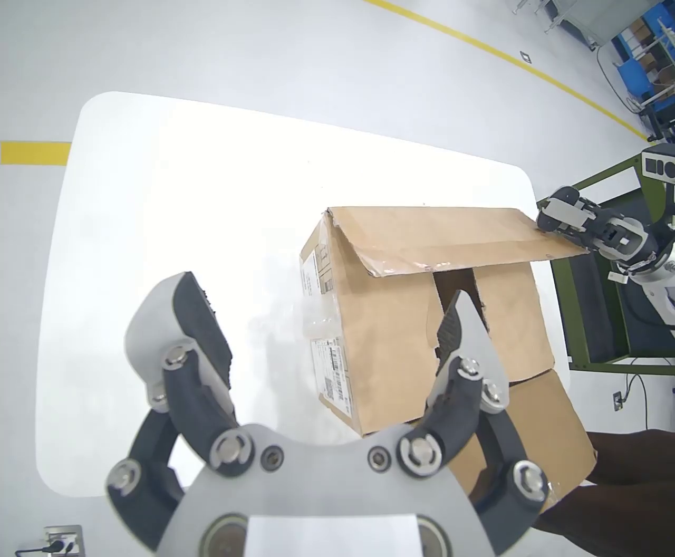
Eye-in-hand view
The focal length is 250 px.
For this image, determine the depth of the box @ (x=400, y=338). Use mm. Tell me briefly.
The distance from the camera to the box @ (x=400, y=338) is 259mm.
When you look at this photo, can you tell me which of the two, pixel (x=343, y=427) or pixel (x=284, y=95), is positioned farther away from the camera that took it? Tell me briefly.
Of pixel (x=343, y=427) and pixel (x=284, y=95), the more distant from the viewpoint is pixel (x=284, y=95).
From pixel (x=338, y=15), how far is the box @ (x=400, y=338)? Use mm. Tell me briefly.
In the real scene, pixel (x=338, y=15) and the box @ (x=400, y=338) are separated by 2159mm, point to point.
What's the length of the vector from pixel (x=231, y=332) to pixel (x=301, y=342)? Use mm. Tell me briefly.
Measured point to point, pixel (x=231, y=332) and pixel (x=301, y=342) are 106mm apart.
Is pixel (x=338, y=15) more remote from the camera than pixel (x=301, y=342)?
yes
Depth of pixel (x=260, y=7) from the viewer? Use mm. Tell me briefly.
Along the camera's viewing axis, pixel (x=260, y=7) is 1313mm out.
